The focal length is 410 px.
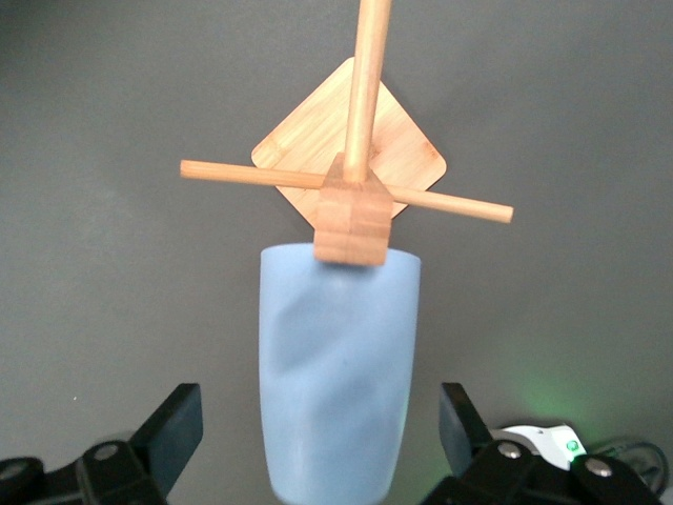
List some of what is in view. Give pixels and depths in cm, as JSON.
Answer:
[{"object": "cup", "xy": [339, 368], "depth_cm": 15.8}]

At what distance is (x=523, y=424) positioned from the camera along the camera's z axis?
0.556 metres

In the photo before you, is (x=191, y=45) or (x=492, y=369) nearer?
(x=191, y=45)

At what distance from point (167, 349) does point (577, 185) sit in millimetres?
542

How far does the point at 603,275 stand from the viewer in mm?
499

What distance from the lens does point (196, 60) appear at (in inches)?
17.02

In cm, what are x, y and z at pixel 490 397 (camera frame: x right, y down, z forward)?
(20.4, 19.3, 54.5)

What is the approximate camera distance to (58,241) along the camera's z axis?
48.6 centimetres

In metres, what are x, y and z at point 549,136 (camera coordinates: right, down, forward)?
(0.236, -0.132, 0.454)

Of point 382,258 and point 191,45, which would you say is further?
point 191,45

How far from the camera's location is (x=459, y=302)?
0.508 meters

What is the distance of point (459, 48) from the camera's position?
0.430 m

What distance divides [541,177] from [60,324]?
0.618 m

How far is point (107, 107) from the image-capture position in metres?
0.445

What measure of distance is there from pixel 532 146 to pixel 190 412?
0.452 m

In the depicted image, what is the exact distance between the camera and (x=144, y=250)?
489 mm

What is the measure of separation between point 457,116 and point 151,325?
448 millimetres

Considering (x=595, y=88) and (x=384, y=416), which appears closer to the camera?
(x=384, y=416)
